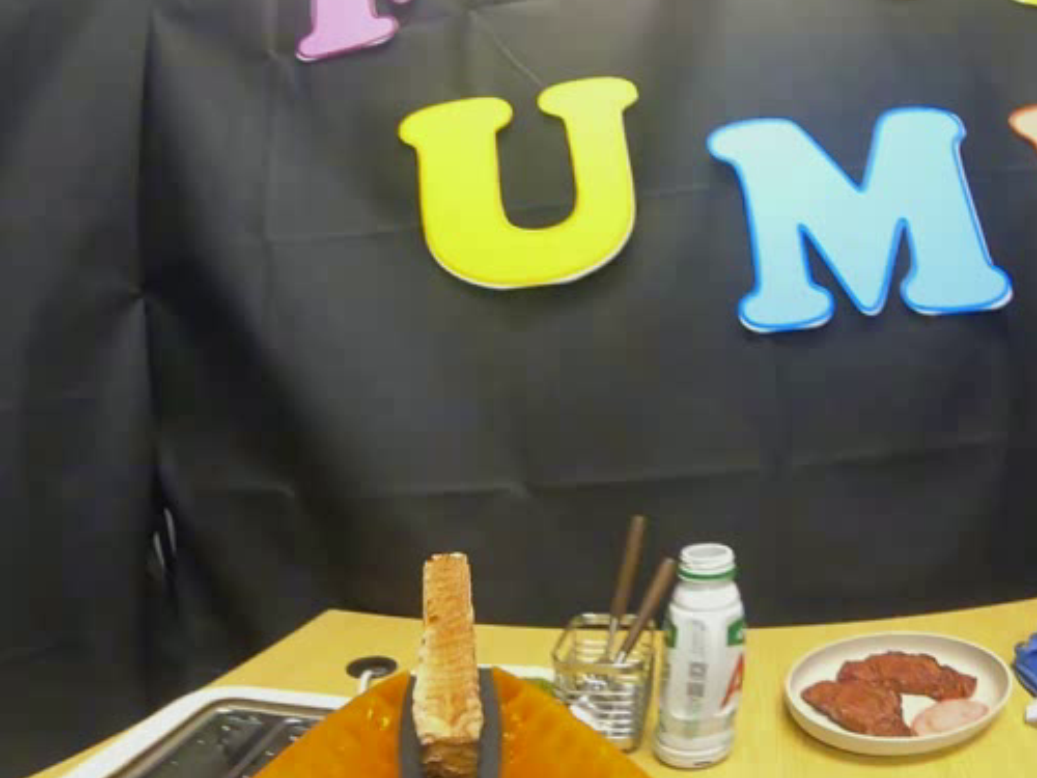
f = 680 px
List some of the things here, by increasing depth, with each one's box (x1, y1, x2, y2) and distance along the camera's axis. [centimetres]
- white bottle: [651, 544, 747, 768], 42.1 cm
- red meat: [801, 678, 913, 737], 43.6 cm
- red meat: [838, 651, 977, 699], 44.8 cm
- glass cup: [552, 612, 657, 751], 49.7 cm
- blue foam letter: [707, 108, 1012, 332], 65.4 cm
- yellow foam letter: [400, 77, 637, 288], 86.8 cm

